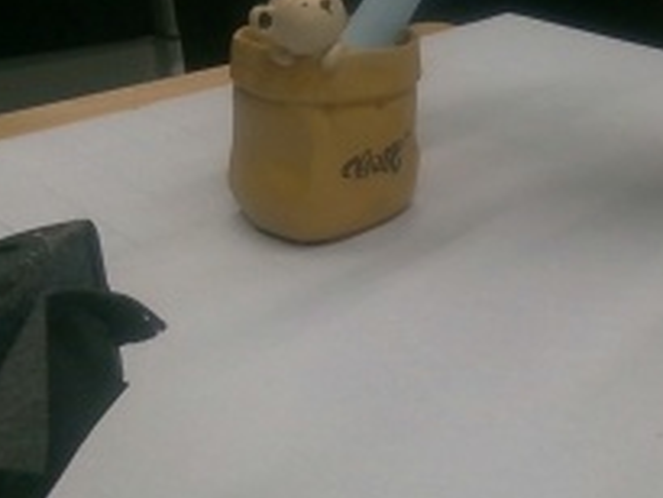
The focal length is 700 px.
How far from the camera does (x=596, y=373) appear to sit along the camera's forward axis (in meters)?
0.298

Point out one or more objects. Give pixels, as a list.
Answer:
- tan pouch-shaped holder [325,140]

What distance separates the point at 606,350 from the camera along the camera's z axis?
1.018 feet

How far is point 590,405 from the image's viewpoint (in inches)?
11.11

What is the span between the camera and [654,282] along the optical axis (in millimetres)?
356

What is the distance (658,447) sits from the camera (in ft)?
0.856
